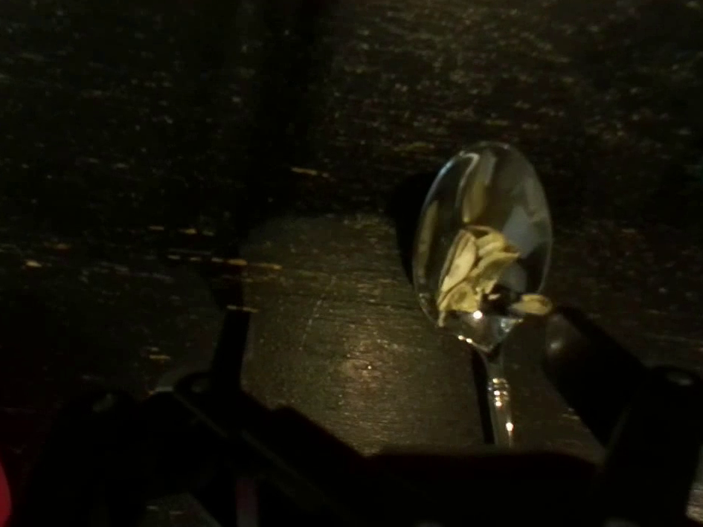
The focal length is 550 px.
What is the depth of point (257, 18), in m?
0.153
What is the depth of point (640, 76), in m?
0.163
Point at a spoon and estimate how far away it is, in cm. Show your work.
Pixel: (485, 228)
Opposite edges: (416, 292), (538, 294)
Apparent size = sqrt((538 - 416)^2 + (294 - 292)^2) = 122 px
Real size: about 3.4 cm
Distance = focal length * real size / apparent size = 550 * 3.4 / 122 = 15.3 cm
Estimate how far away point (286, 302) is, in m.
0.179
